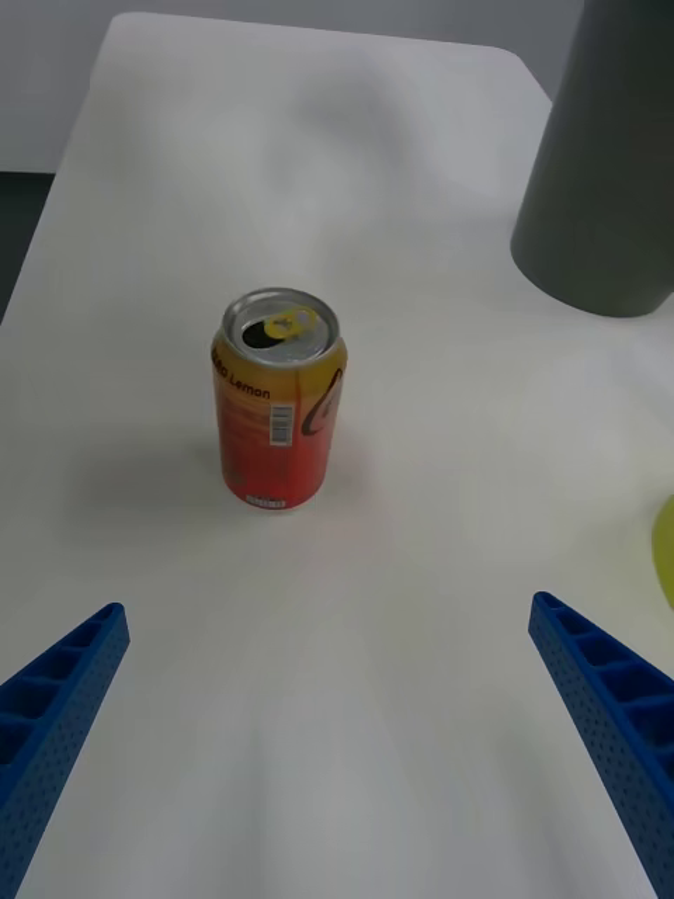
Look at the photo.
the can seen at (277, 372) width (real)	2 in
